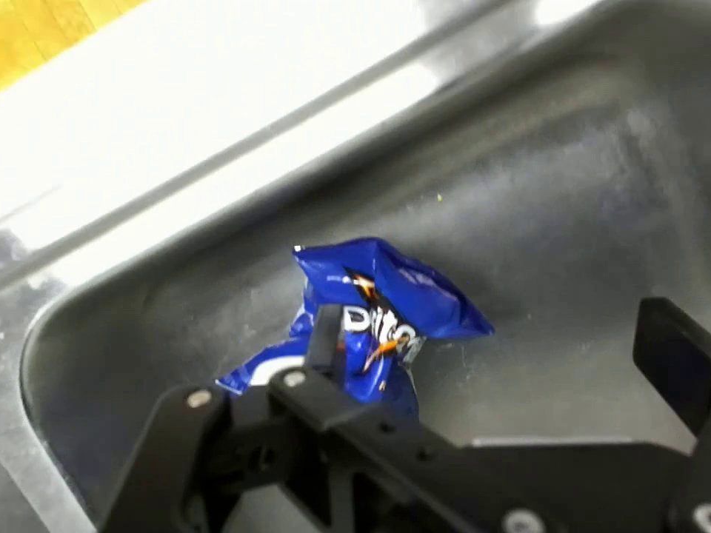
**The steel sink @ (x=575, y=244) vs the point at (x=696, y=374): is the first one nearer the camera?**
No.

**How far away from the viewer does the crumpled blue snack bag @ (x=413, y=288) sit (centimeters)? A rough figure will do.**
~30 cm.

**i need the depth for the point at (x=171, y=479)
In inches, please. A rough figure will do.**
~3 in.

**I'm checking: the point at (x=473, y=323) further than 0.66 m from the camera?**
No.

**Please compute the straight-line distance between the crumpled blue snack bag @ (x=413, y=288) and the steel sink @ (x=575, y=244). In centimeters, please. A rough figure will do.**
~12 cm.

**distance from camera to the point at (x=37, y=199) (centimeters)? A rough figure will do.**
~23 cm.

